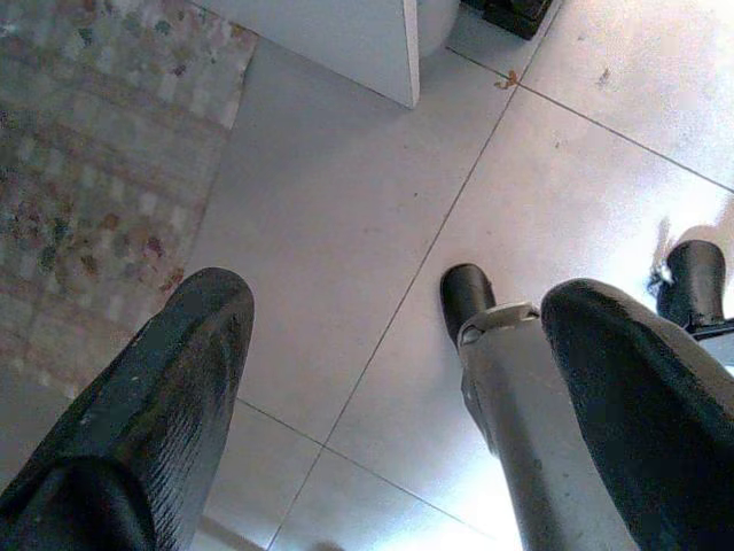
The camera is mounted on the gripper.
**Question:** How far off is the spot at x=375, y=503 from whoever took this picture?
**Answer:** 0.716 m.

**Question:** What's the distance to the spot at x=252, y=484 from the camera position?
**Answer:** 0.734 m.

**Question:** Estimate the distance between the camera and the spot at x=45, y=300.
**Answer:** 0.739 m.

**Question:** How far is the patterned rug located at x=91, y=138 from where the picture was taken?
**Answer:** 0.693 m.

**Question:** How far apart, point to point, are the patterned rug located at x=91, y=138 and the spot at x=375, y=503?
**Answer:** 0.695 m.

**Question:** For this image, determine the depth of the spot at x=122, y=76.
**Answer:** 0.672 m.

